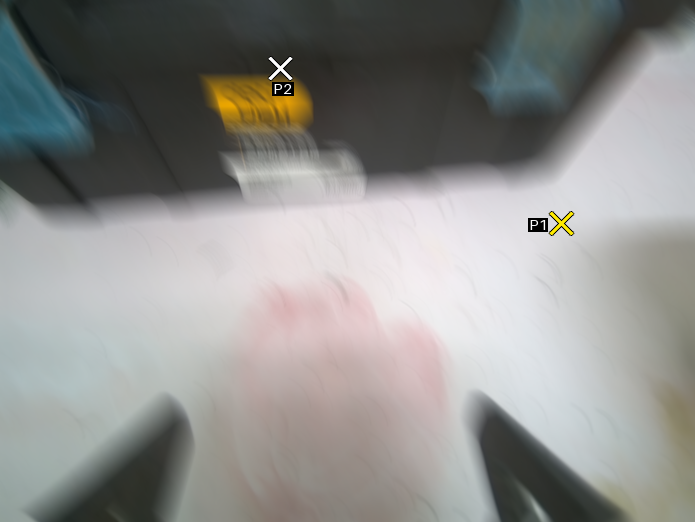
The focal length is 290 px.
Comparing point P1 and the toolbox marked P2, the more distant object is point P1.
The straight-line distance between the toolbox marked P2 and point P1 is twenty centimetres.
